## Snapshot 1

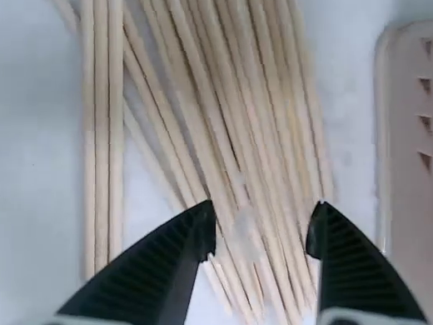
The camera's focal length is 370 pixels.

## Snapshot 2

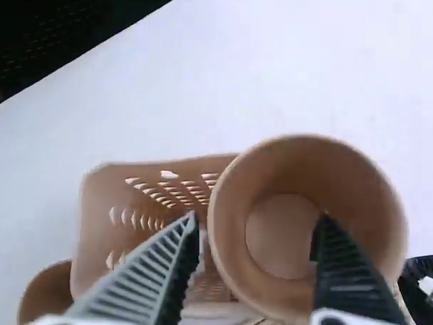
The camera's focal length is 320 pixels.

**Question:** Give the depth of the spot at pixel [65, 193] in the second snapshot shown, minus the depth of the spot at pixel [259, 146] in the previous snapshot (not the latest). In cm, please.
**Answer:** 14.3 cm

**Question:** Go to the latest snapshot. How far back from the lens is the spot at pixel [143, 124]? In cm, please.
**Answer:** 34.2 cm

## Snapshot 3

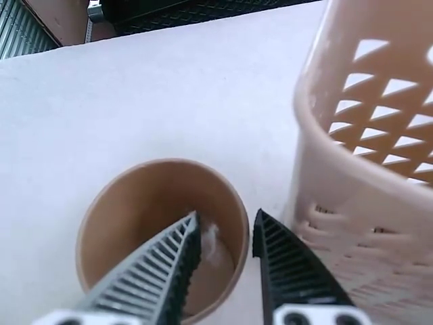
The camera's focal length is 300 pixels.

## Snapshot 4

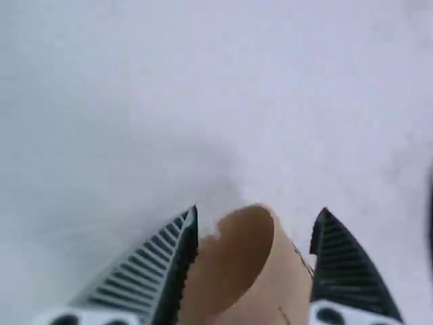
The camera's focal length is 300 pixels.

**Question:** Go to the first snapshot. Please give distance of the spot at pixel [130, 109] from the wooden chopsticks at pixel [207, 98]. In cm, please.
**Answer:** 3.6 cm

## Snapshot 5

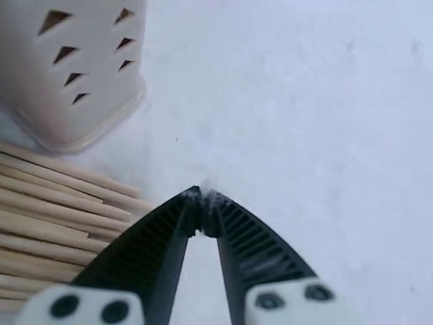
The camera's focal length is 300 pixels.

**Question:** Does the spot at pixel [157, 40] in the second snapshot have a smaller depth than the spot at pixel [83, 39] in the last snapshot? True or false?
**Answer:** False

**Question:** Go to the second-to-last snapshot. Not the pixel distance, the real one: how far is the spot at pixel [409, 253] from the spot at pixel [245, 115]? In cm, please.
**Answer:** 12.4 cm

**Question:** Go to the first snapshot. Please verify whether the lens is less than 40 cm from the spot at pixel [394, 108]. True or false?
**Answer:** True

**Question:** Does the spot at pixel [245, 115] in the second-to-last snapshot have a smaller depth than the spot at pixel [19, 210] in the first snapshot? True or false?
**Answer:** True

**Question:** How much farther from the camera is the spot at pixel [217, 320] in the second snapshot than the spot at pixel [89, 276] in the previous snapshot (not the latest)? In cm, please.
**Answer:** 8.7 cm

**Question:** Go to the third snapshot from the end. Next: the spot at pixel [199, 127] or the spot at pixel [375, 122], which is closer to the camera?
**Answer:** The spot at pixel [375, 122]

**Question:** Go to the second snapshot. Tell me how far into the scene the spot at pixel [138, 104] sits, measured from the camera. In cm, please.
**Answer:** 34.9 cm

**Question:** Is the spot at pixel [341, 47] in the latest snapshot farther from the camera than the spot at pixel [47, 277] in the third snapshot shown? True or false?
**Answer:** True

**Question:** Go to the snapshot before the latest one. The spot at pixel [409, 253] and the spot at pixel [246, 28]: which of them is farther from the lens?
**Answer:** The spot at pixel [409, 253]

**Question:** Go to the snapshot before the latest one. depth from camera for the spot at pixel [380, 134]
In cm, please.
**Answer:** 15.8 cm

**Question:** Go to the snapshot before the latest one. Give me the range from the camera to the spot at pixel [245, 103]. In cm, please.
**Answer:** 15.8 cm

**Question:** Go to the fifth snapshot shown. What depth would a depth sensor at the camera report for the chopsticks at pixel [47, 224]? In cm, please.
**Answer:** 15.7 cm

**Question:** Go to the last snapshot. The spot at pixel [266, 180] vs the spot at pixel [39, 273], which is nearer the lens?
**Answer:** The spot at pixel [39, 273]

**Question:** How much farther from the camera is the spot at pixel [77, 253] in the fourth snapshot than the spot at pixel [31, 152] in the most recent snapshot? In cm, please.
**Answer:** 2.9 cm

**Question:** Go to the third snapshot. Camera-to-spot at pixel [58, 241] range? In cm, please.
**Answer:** 22.4 cm

